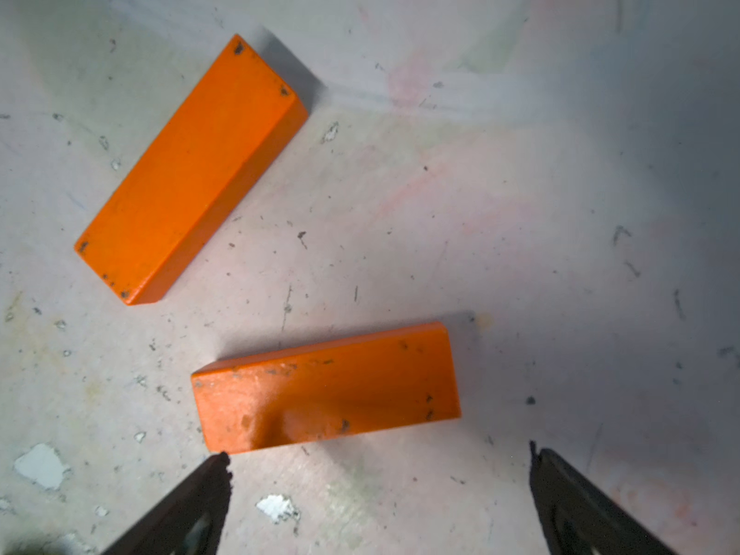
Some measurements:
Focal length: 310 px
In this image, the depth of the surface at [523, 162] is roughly 11 centimeters.
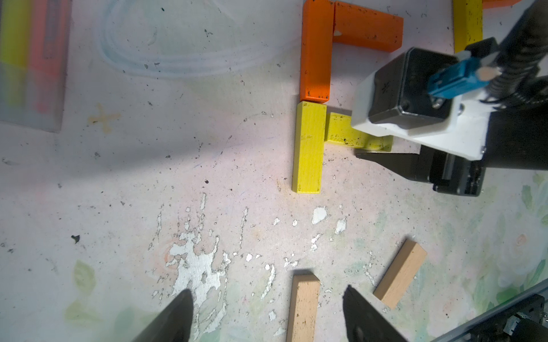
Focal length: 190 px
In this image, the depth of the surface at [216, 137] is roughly 19 centimeters.
